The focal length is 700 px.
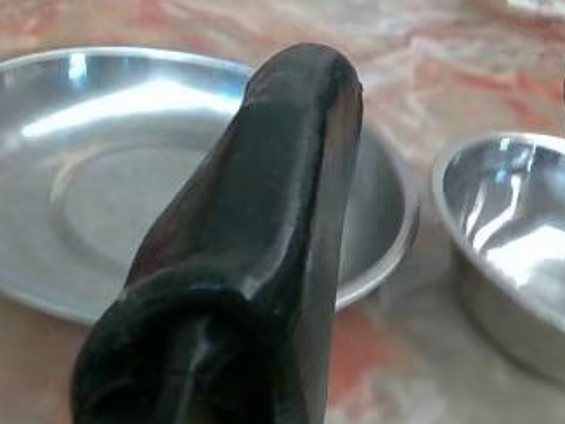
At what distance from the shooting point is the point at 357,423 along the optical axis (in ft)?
0.717

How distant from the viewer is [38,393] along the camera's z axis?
0.213m

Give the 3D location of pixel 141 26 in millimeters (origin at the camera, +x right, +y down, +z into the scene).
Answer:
(-90, -120, 450)

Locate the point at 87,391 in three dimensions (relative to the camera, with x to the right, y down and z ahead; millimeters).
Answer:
(-17, 16, 68)

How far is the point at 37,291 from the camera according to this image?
212 millimetres

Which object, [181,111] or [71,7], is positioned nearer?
[181,111]

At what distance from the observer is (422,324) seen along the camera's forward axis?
0.257 m

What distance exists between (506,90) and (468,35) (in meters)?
0.118

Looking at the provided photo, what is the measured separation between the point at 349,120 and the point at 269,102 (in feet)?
0.059

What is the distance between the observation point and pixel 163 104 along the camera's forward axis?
1.066 feet

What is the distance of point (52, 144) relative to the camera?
289 mm

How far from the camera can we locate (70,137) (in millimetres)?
294

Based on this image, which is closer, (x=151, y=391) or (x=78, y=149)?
(x=151, y=391)

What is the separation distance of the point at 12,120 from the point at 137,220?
0.073 m

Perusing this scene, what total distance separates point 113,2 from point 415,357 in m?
0.336

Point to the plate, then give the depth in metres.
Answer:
[99,180], 0.279 metres

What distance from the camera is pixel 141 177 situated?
286 mm
